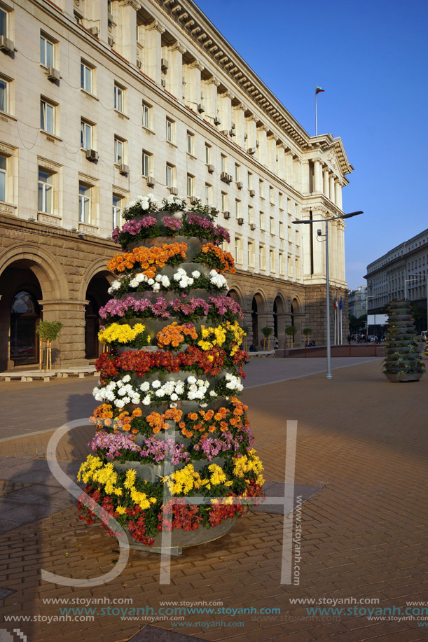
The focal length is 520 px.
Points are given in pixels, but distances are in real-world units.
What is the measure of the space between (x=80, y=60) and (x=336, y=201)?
51.4 m

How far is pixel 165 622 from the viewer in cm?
364

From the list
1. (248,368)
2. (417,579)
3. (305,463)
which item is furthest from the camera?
(248,368)

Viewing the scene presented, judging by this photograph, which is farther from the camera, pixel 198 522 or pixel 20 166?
pixel 20 166

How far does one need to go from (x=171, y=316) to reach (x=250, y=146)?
150ft

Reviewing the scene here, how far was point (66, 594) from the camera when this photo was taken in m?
4.04

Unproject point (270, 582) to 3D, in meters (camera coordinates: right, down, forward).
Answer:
(0.45, 2.08, 4.15)

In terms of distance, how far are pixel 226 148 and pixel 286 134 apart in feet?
56.4

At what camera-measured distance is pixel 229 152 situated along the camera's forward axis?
140 ft

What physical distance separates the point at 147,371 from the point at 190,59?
125 feet

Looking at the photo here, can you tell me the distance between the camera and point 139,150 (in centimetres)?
3006

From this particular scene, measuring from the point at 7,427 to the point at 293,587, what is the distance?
8.64 metres

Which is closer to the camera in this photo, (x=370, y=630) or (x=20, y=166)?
(x=370, y=630)

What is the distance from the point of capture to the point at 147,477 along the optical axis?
468cm

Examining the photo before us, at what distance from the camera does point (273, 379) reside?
22828 millimetres

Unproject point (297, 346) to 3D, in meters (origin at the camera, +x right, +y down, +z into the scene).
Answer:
(9.29, 2.89, 58.12)

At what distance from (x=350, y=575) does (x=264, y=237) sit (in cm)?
4669

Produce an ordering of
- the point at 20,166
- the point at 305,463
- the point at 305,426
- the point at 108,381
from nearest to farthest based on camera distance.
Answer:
the point at 108,381, the point at 305,463, the point at 305,426, the point at 20,166

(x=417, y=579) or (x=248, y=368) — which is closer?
(x=417, y=579)

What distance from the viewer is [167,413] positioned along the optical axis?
4.66 m

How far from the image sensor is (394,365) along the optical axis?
20281mm

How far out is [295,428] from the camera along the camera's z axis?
36.0ft

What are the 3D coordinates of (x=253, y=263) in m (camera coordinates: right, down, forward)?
(3.56, -5.22, 47.34)
